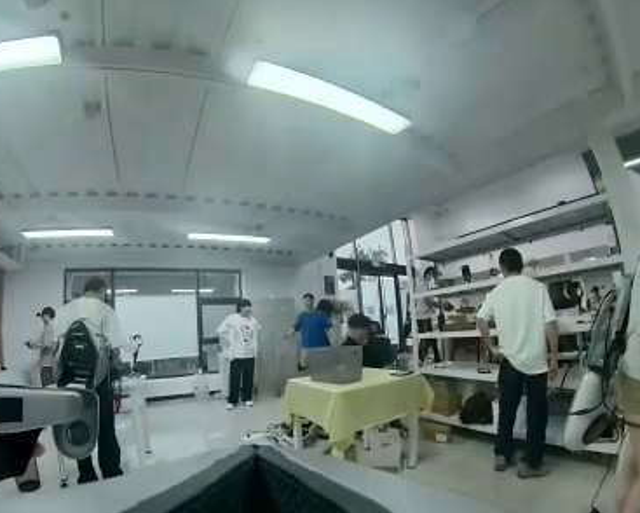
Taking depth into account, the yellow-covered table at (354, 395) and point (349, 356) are 0.9 feet apart.
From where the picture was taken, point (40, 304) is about 9.9 feet away.
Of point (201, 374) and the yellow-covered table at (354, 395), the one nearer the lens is the yellow-covered table at (354, 395).
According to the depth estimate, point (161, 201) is 9.5 feet from the camera.
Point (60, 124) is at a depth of 4.8 feet.
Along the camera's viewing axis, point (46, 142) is 5.0 feet out.
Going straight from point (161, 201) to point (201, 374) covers 10.2 feet.
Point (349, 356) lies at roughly 5.4 feet from the camera.
